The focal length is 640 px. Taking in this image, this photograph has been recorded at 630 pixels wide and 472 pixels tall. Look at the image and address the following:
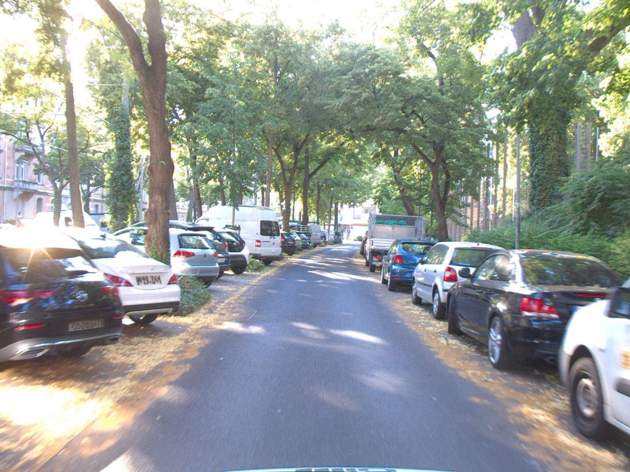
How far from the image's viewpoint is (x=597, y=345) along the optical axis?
16.6ft

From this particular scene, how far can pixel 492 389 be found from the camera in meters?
6.57

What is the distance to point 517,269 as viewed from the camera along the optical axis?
313 inches

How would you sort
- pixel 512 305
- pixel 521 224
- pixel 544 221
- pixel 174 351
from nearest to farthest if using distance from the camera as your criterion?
pixel 512 305 → pixel 174 351 → pixel 544 221 → pixel 521 224

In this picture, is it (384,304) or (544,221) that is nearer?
(384,304)

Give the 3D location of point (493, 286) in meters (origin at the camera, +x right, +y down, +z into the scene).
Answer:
(2.22, 0.60, 7.90)

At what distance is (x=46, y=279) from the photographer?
6312mm

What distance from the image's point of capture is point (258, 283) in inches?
761

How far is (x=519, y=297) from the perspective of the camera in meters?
7.33

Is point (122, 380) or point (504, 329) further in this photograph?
point (504, 329)

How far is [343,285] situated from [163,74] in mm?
8825

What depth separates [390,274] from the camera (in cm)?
1807

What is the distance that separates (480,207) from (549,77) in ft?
89.0

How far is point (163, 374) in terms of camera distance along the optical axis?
23.0ft

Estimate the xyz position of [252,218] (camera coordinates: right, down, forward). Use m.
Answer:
(-2.70, -0.72, 27.30)

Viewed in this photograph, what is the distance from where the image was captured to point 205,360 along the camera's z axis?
7.87 metres

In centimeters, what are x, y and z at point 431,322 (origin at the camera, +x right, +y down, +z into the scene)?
(215, 153, 1179)

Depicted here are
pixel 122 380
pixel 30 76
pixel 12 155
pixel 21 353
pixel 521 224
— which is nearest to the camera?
pixel 21 353

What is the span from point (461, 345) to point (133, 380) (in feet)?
15.5

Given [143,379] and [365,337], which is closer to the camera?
[143,379]

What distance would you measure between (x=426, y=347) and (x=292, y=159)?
42.8 metres

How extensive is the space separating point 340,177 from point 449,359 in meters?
58.2

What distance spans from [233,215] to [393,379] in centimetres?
1889
